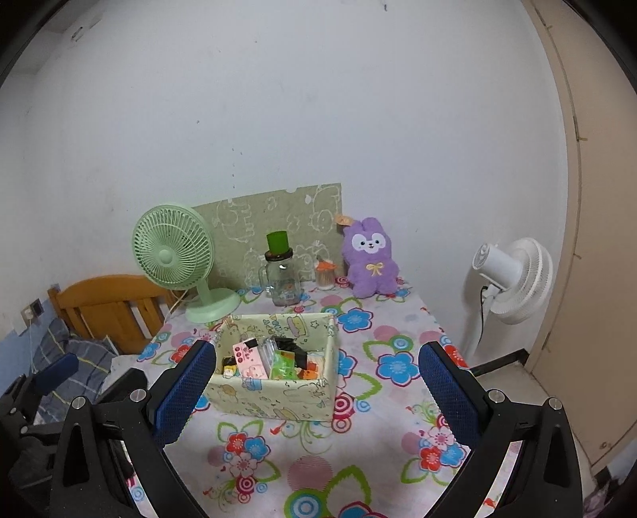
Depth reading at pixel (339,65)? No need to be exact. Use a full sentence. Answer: From where the picture was taken, pixel (339,65) is about 20 inches away.
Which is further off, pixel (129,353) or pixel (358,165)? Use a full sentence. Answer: Between pixel (129,353) and pixel (358,165), the greater distance from the camera belongs to pixel (129,353).
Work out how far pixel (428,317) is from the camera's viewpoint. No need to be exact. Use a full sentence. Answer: Looking through the camera, pixel (428,317) is about 20 inches away.
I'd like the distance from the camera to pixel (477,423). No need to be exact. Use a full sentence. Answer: Measured from the camera, pixel (477,423) is 2 inches away.
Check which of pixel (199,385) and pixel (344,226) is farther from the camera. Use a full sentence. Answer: Seen from the camera, of pixel (199,385) and pixel (344,226) the further one is pixel (344,226).
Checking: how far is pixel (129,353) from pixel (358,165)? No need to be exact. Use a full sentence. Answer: Between pixel (129,353) and pixel (358,165), the distance is 47 inches.
